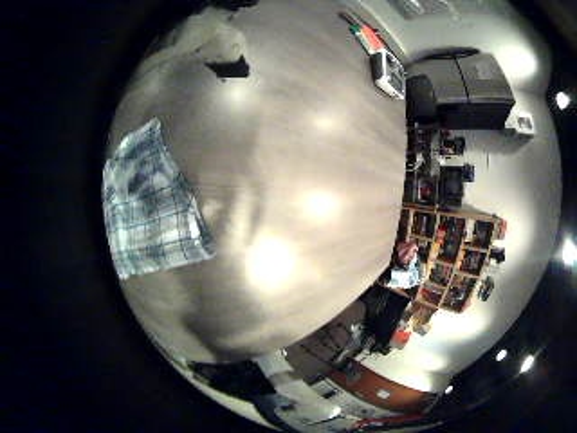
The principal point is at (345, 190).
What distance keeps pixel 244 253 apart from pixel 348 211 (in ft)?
0.747

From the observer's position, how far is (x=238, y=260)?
6.05 inches

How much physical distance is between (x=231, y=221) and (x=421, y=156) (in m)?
2.109

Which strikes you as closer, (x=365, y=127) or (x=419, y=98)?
(x=365, y=127)

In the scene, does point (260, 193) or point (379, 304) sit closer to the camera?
point (260, 193)

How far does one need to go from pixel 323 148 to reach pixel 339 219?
15.4 cm

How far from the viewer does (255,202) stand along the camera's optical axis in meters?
0.172

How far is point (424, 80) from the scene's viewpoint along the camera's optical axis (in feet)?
3.072

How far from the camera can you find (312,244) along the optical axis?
0.823ft

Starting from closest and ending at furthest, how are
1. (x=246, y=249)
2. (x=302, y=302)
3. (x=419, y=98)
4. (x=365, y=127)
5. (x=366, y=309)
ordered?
(x=246, y=249) → (x=302, y=302) → (x=365, y=127) → (x=419, y=98) → (x=366, y=309)

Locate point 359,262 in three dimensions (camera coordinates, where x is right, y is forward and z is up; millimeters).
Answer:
(41, 370, -212)

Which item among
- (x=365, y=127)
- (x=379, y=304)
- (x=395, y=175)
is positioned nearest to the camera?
(x=365, y=127)

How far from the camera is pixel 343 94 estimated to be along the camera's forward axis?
27.2cm

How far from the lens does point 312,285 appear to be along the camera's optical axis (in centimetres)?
25.5

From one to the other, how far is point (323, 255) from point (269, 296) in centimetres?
13.8

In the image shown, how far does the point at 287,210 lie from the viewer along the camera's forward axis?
0.690 feet

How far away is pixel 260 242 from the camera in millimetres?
179

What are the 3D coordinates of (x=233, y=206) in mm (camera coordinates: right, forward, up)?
(-153, 150, -22)

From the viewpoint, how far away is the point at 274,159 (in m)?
0.188

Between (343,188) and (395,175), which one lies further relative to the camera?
(395,175)

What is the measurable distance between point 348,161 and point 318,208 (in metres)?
0.126

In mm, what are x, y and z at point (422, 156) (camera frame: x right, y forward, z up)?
(1180, 1871, 531)

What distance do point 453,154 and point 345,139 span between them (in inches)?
75.58
